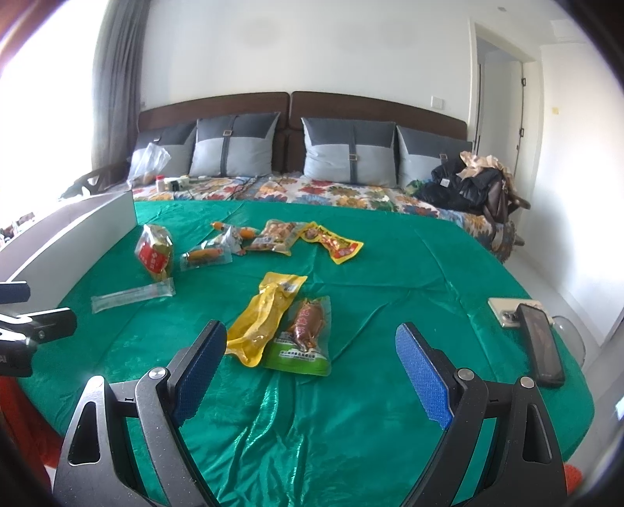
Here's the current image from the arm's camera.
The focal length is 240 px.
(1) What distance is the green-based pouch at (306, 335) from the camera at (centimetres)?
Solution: approximately 24.5 centimetres
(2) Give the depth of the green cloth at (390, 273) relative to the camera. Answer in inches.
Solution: approximately 15.2 inches
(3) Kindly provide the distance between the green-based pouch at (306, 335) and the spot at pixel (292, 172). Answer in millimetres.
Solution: approximately 1328 millimetres
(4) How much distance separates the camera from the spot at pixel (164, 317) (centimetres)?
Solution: approximately 26.8 centimetres
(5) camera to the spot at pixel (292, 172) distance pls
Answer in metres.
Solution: approximately 1.421 metres
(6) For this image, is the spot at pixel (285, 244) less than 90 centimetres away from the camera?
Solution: yes
